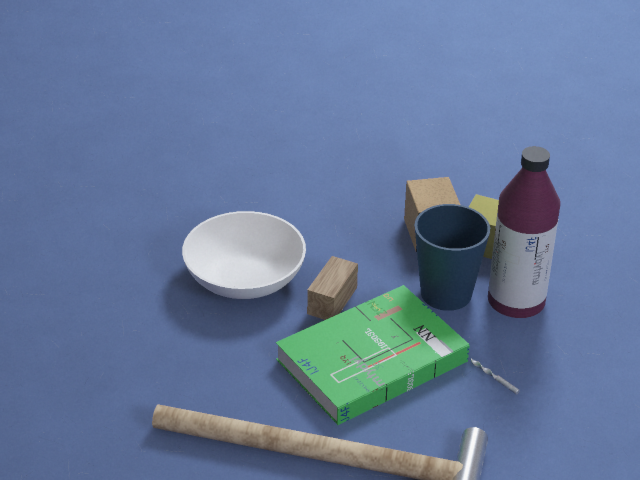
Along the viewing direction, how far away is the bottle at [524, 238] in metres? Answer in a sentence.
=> It's roughly 1.5 metres from the lens.
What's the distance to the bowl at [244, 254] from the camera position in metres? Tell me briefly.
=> Looks like 1.6 metres.
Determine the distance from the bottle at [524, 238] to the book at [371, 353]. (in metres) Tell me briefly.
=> About 0.2 metres.
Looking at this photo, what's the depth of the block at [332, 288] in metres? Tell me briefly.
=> Approximately 1.5 metres.
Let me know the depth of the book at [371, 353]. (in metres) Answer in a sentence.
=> I'd estimate 1.5 metres.
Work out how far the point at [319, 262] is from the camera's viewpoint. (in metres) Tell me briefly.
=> Estimated at 1.6 metres.
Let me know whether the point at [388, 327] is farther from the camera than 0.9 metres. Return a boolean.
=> True
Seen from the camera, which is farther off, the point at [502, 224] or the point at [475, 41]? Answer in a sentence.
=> The point at [475, 41] lies farther out.
